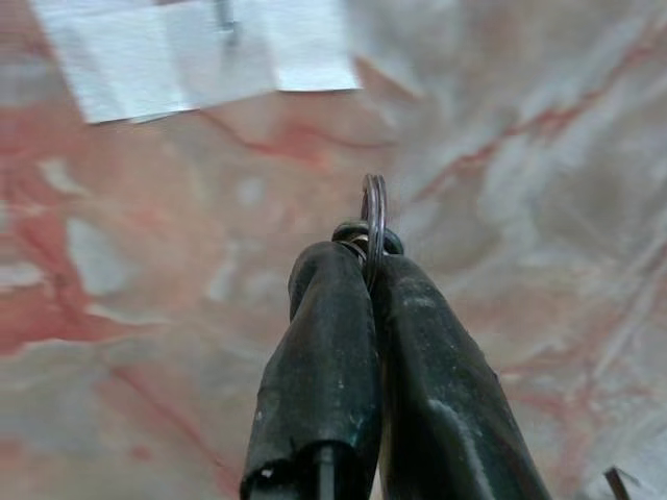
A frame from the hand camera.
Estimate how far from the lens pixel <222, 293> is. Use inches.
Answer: 7.7 in
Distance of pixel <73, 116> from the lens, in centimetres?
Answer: 14.0 cm
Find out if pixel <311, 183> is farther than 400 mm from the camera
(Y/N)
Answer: N
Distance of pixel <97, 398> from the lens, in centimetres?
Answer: 19.4 cm
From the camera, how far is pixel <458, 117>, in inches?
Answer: 8.1 in
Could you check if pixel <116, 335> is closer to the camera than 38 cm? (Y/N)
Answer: Y
